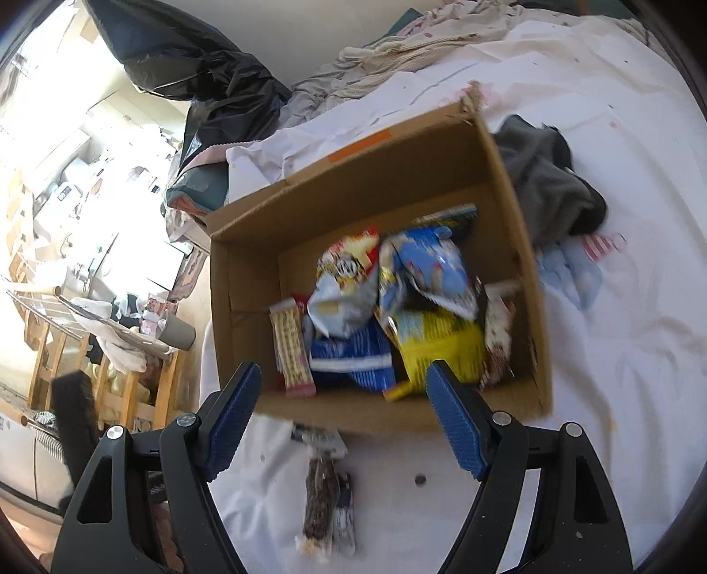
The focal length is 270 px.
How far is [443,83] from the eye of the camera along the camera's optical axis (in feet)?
1.415

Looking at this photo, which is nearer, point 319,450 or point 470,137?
point 470,137

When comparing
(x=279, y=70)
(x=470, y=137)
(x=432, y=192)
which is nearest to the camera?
(x=470, y=137)

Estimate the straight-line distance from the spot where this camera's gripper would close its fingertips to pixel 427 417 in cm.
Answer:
7.5

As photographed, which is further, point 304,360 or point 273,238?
point 273,238

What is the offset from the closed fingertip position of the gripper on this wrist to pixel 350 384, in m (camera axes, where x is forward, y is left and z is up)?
(0.126, -0.006, -0.051)

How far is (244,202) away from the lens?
12.78 inches

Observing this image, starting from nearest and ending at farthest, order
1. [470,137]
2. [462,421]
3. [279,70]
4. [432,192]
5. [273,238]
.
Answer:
[462,421], [470,137], [432,192], [273,238], [279,70]

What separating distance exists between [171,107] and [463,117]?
394.8 cm

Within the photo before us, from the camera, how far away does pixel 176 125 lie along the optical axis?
8.052 ft

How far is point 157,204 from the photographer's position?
2288mm

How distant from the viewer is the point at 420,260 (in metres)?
0.181

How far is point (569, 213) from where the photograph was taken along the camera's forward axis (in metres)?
0.173

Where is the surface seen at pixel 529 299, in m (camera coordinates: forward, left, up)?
(0.133, -0.110, -0.003)

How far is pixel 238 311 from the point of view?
286 mm

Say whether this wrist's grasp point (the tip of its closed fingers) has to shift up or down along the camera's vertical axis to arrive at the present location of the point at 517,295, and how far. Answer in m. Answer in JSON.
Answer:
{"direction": "up", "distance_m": 0.036}

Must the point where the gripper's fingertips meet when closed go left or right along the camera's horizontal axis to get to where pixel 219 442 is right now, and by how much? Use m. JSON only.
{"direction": "left", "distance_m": 0.039}

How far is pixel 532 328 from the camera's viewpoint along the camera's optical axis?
0.142m

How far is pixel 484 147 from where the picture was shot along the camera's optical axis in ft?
0.466

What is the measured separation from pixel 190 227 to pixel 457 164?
0.912 meters

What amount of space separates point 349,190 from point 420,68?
0.655m

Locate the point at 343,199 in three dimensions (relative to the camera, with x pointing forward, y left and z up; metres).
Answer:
(0.232, 0.000, 0.084)

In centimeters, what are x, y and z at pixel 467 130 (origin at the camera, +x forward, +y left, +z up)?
(13.8, -8.0, 10.5)

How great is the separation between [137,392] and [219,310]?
150.3 centimetres

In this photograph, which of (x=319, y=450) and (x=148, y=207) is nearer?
(x=319, y=450)

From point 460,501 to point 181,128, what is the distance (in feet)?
12.836

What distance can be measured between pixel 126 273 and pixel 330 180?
8.455ft
